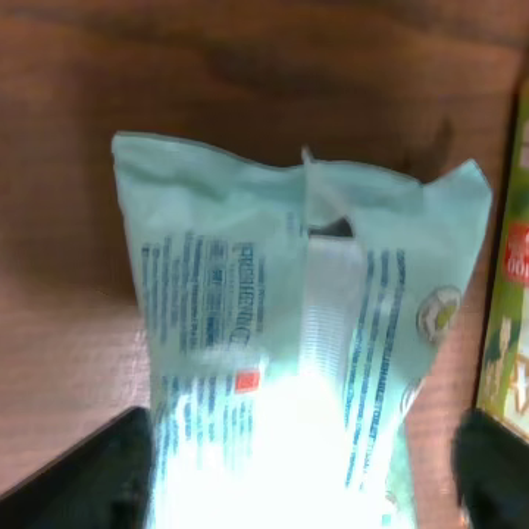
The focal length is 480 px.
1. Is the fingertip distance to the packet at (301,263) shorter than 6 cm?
yes
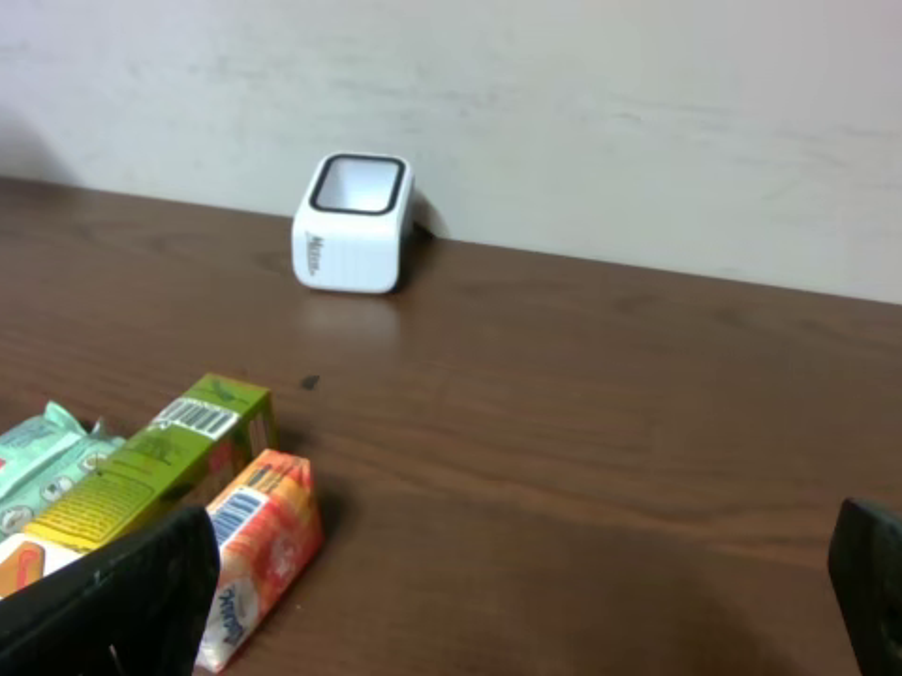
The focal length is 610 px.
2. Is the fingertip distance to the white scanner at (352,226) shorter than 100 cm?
yes
